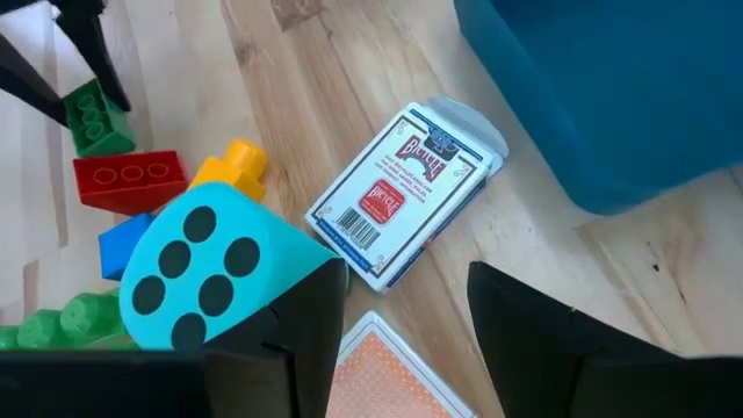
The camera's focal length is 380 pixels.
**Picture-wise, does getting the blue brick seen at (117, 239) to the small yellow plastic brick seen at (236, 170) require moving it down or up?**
Up

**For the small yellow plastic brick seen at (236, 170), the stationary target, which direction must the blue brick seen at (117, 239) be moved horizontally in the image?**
Right

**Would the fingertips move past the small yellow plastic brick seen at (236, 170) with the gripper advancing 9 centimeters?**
No

